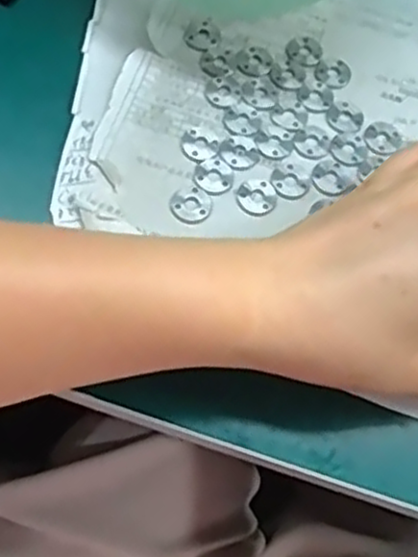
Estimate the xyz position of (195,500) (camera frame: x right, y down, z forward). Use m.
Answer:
(-0.008, 0.136, 0.453)

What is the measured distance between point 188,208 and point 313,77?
94 mm

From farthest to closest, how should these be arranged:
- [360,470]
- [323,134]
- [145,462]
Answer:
[145,462] → [323,134] → [360,470]

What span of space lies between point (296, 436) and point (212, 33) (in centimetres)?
19.3

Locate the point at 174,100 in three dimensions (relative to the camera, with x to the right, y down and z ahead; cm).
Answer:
(-1.6, -8.3, 32.6)

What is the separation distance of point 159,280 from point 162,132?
10.9cm

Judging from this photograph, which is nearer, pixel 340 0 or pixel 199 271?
pixel 199 271

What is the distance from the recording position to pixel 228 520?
468 millimetres

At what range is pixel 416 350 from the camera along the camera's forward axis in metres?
0.242

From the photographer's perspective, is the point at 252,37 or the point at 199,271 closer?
the point at 199,271

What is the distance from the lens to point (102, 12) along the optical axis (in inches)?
13.20

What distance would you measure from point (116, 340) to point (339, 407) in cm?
10.1

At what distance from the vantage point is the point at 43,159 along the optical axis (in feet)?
1.013

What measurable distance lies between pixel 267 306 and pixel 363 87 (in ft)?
0.505

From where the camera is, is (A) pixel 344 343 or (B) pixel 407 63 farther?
(B) pixel 407 63

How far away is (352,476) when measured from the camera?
0.922 ft

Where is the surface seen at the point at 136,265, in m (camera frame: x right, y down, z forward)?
(-0.024, -0.004, 0.238)

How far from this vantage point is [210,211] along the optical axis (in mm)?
306

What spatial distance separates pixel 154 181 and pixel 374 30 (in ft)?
0.465

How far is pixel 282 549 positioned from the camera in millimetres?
520

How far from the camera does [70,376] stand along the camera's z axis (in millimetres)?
248

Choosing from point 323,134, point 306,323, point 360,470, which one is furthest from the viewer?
point 323,134

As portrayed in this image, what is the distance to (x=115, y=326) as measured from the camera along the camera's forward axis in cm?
22.7
